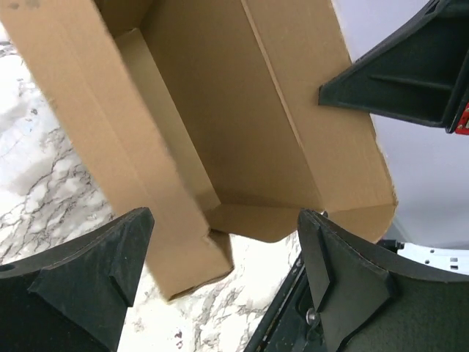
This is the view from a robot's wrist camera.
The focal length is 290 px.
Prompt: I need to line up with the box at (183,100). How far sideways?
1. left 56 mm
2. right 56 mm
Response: 1

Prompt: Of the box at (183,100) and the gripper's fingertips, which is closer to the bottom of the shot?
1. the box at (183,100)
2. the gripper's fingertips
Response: 2

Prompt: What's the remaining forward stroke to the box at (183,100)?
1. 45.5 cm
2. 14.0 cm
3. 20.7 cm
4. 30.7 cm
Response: 3

